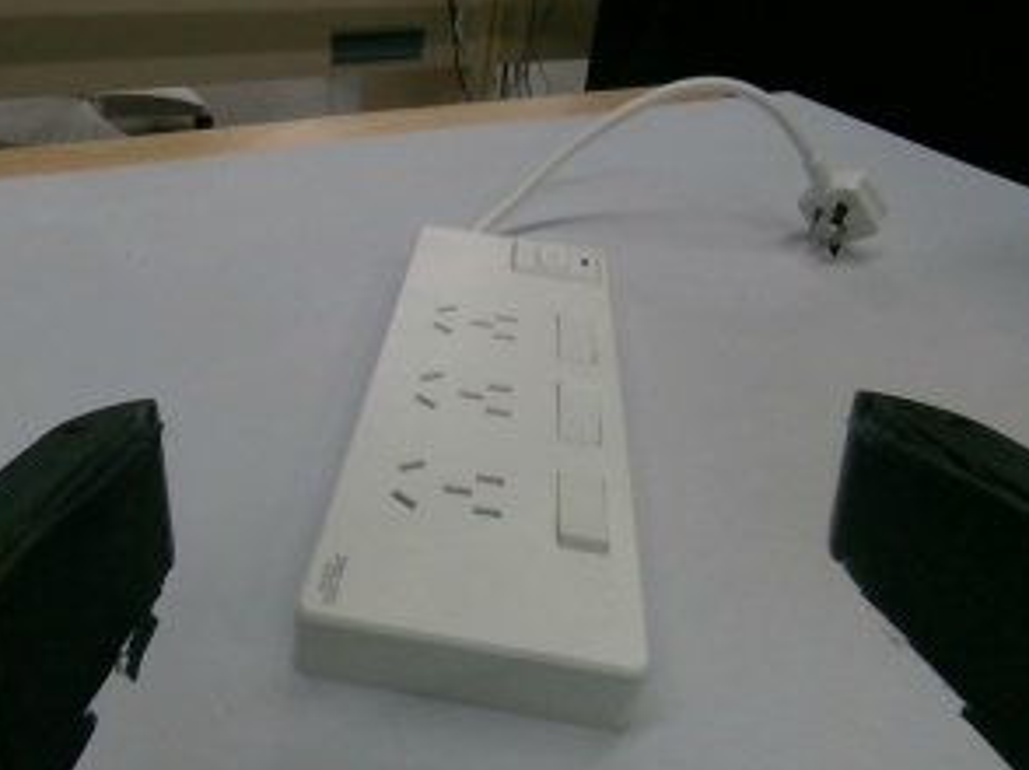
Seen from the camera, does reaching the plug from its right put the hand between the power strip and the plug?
No
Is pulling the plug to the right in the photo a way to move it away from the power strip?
Yes
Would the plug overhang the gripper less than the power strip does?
Yes
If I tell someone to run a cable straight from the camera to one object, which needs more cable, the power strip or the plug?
The plug
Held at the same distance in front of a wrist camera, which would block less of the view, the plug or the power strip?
The plug
